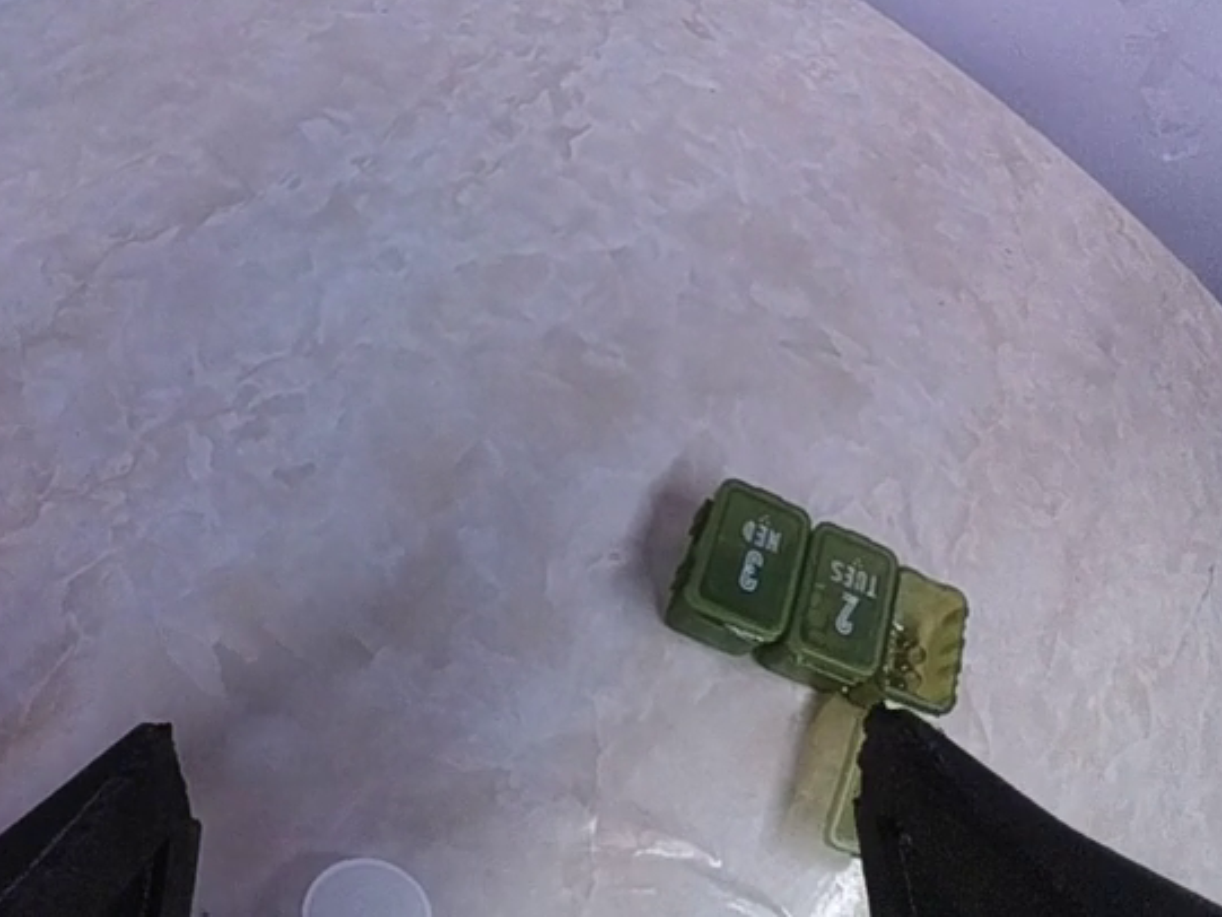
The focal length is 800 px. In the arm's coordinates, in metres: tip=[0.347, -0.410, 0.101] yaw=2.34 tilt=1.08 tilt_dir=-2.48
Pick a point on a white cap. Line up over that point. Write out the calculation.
White cap: at (353, 888)
Spot straight below the gripper: (450, 815)
Error right in the picture ≈ -0.022 m
Error up in the picture ≈ -0.019 m
Picture right, in the arm's axes = (cos(yaw), sin(yaw)) = (cos(2.34), sin(2.34)) = (-0.696, 0.718)
Picture up, in the arm's axes = (-sin(yaw), cos(yaw)) = (-0.718, -0.696)
Move = error right × picture right + error up × picture up = -0.022 × (-0.696, 0.718) + (-0.019) × (-0.718, -0.696) = (0.029, -0.003) m
Target = tip + move = (0.347, -0.410) + (0.029, -0.003) = (0.376, -0.413) m
Length of the move = √(0.029² + (-0.003)²) = 0.029 m
Lined up before the move (within 0.02 m)? 0.029 ≥ 0.02, so no
